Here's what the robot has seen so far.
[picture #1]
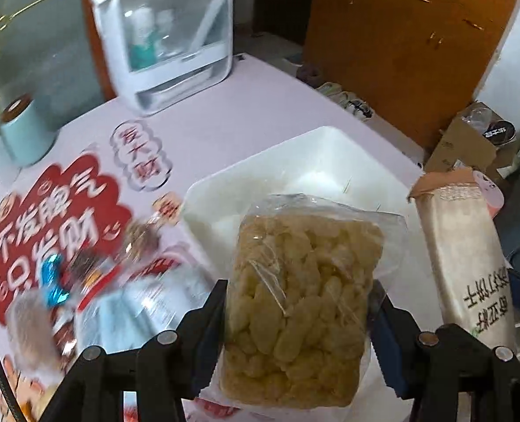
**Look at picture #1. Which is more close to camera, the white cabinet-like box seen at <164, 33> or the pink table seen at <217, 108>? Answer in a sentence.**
Comparing the white cabinet-like box seen at <164, 33> with the pink table seen at <217, 108>, the nearer to the camera is the white cabinet-like box.

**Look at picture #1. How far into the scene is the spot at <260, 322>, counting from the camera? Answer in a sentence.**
The camera is separated from the spot at <260, 322> by 9.3 cm.

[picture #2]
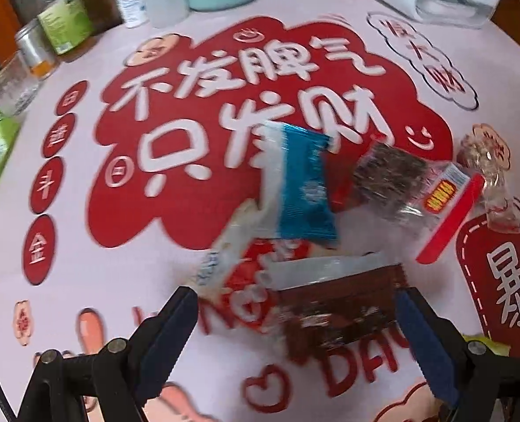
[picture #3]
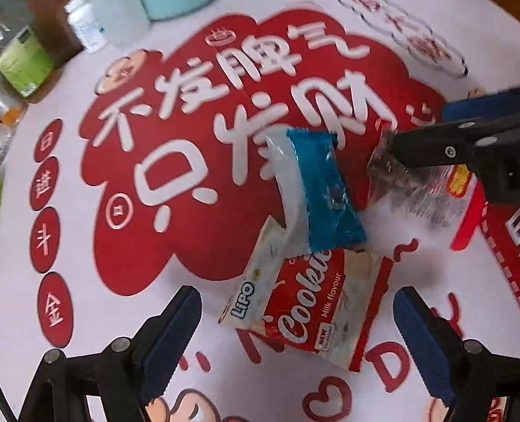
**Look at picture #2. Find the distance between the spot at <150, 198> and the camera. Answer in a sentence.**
The spot at <150, 198> has a depth from the camera of 18.7 cm.

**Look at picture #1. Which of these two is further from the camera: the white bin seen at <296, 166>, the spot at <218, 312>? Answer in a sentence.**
Of the white bin seen at <296, 166> and the spot at <218, 312>, the one farther from the camera is the white bin seen at <296, 166>.

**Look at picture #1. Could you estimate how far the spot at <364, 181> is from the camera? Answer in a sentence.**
From the lens, the spot at <364, 181> is about 35.3 cm away.

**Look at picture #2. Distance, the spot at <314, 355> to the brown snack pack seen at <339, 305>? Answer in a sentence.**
The straight-line distance between the spot at <314, 355> and the brown snack pack seen at <339, 305> is 3.4 cm.

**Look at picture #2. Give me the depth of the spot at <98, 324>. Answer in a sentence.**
The spot at <98, 324> is at a depth of 15.0 cm.

